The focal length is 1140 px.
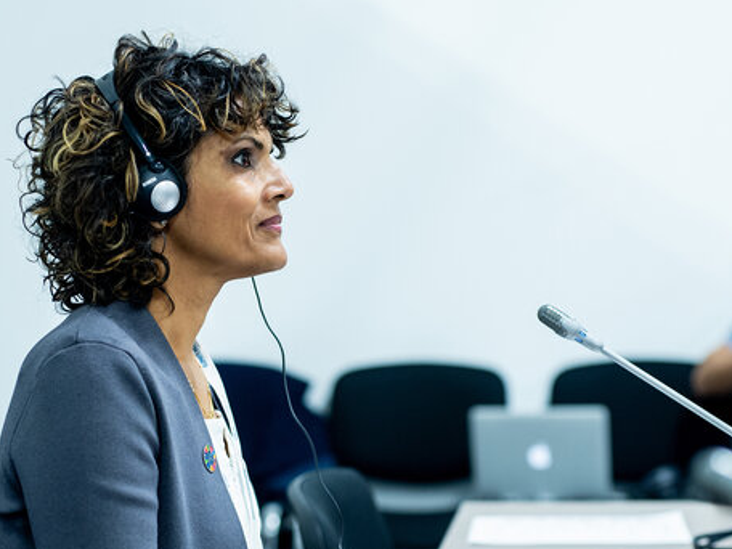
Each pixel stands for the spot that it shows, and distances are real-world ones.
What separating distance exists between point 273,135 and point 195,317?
26 centimetres

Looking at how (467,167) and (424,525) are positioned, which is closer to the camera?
(424,525)

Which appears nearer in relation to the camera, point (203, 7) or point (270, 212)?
point (270, 212)

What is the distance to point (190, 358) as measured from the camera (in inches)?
53.3

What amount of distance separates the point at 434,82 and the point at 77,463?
10.7ft

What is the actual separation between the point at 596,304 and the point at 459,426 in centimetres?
68

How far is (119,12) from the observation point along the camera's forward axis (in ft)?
13.9

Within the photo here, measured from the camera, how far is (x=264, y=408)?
3.72 meters

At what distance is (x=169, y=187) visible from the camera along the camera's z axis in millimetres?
1226

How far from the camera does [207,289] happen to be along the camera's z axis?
133cm

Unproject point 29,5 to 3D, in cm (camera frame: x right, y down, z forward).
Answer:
(-123, -98, 426)

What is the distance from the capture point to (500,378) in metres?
3.85

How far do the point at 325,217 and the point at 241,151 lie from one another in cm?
286

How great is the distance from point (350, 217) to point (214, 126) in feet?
9.46

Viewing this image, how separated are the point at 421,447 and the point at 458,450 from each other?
0.41 ft

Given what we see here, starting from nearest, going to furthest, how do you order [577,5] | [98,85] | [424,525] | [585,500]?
[98,85]
[585,500]
[424,525]
[577,5]

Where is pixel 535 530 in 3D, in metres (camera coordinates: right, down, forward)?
(0.29, 0.44, 1.92)

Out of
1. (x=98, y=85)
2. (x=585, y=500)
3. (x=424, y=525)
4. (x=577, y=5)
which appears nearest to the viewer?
(x=98, y=85)

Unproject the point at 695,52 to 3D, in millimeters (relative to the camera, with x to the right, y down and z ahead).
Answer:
(1150, -774, 4011)

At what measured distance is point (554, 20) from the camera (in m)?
4.09

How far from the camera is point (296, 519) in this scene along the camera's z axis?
5.54ft

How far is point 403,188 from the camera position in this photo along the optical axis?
4.15 m

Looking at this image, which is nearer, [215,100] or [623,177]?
[215,100]
